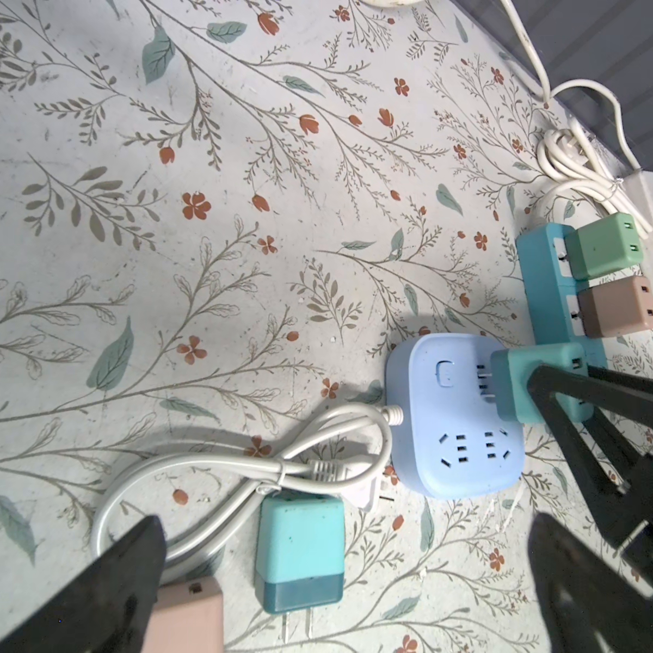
**Question:** Which direction, left or right, is a sideways-moving arm going if it passes over the teal adapter at pixel (299, 563) before the green cube adapter at pixel (604, 248)?
Options: right | left
**Answer:** right

**Question:** Seen from the camera, in which direction would pushing the teal adapter at pixel (299, 563) sideways never bring it nearer to the teal plug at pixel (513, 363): left or right?
Options: right | left
**Answer:** left

**Question:** Seen from the wrist camera, if the gripper carried a box over to the green cube adapter at pixel (604, 248), which way would the gripper move, right or left?
Options: left | right
**Answer:** right

**Question:** Sorting items by how far they are from the camera, farthest first, does the green cube adapter at pixel (604, 248) come after the teal adapter at pixel (299, 563)?
Options: no | yes
**Answer:** no

**Question:** Is it correct to say that the green cube adapter at pixel (604, 248) sits farther from the camera than the teal adapter at pixel (299, 563)?
Options: no | yes
**Answer:** yes

